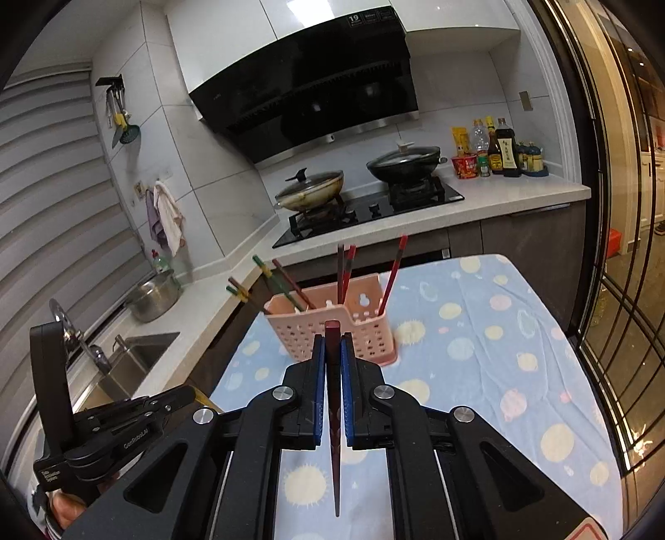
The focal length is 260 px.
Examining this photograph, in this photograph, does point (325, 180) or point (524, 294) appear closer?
point (524, 294)

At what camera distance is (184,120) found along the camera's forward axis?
2.553 ft

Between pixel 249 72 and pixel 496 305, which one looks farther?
pixel 249 72

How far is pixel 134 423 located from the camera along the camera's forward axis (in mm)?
108

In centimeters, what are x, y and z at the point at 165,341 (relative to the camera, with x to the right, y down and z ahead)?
(-50.2, 18.5, 63.2)

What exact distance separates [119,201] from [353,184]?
1218 millimetres

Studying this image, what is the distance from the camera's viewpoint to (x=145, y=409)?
0.476 ft

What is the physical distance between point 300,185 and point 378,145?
0.485m

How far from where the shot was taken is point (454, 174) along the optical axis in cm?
113.8

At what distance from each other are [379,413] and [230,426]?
0.150 ft

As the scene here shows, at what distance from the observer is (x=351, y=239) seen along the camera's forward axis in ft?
2.710

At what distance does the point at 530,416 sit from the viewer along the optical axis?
22.9 centimetres

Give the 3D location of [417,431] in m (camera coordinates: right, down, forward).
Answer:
(0.022, 0.040, 0.057)

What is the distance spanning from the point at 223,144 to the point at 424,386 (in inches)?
49.40

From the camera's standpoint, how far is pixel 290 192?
99.8 cm

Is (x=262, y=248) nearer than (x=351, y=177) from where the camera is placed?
Yes

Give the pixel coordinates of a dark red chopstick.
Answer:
(333, 415)

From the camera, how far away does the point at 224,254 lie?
0.957m
